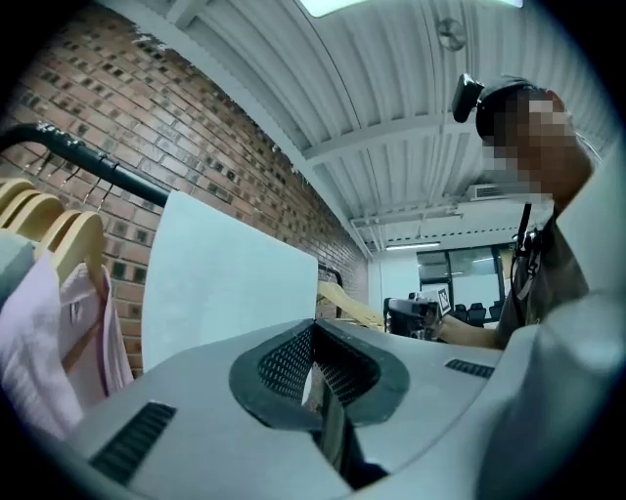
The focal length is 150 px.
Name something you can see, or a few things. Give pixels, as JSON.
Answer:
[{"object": "cloth", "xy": [57, 337]}]

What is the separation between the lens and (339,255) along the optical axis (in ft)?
6.493

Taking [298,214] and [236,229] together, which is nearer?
[236,229]

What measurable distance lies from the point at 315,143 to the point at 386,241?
3.301m

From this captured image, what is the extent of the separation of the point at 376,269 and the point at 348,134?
334.6cm

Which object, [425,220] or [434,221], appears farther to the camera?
[434,221]

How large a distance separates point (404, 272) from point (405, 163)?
285.5cm

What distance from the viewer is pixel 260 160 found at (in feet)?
2.732

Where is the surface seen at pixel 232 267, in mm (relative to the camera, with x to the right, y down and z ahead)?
(-126, 29, 220)

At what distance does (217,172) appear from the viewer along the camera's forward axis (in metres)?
0.587

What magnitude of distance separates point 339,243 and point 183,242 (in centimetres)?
195.3

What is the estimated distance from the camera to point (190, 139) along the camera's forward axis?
0.450 meters

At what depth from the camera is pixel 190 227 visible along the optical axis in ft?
0.540

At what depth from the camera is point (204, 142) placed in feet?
1.684

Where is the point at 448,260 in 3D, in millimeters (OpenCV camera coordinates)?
(3702, 307, 3144)

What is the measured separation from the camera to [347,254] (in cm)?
232.8

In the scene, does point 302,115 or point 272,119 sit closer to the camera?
point 272,119

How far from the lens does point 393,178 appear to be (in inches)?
68.81
